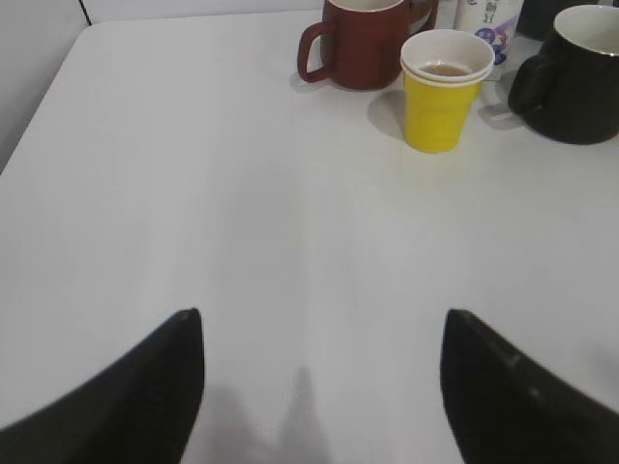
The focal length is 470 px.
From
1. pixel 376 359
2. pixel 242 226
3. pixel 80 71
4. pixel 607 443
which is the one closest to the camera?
pixel 607 443

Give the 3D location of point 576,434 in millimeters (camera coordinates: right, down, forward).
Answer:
(38, 31, 68)

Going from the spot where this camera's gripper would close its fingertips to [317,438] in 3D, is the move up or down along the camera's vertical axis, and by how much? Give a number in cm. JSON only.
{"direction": "down", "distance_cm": 8.9}

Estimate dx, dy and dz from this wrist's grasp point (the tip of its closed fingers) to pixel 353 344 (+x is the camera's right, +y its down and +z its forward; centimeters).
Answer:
(2.5, 4.7, 18.4)

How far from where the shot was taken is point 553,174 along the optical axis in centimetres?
39.6

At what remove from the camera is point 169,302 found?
13.06 inches

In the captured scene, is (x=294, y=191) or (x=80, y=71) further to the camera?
(x=80, y=71)

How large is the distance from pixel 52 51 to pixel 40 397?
1.399 ft

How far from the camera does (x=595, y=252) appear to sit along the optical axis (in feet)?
1.12

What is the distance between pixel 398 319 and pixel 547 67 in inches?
9.52

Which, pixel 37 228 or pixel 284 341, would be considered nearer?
pixel 284 341

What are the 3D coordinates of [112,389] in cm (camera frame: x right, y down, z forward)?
(-3.3, 2.9, 8.1)

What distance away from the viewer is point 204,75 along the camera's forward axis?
519mm

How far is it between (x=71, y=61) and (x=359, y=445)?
0.52 metres

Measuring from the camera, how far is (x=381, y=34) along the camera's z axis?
1.440ft

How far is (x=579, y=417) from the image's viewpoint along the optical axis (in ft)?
0.24

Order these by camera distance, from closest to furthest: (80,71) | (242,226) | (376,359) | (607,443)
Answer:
(607,443), (376,359), (242,226), (80,71)

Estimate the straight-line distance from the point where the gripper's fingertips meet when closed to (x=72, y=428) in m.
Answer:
0.06

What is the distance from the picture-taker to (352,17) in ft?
1.42

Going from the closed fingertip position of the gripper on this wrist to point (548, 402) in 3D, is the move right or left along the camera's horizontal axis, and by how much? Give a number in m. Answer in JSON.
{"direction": "right", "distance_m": 0.036}

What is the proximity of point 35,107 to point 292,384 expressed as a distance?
0.45m

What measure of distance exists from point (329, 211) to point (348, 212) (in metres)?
0.01

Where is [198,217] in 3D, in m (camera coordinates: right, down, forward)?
(-0.089, 0.001, 0.383)

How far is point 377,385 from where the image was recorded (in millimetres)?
287

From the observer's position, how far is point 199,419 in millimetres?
279

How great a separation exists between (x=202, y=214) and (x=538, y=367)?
0.32 m

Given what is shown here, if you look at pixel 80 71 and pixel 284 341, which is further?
pixel 80 71
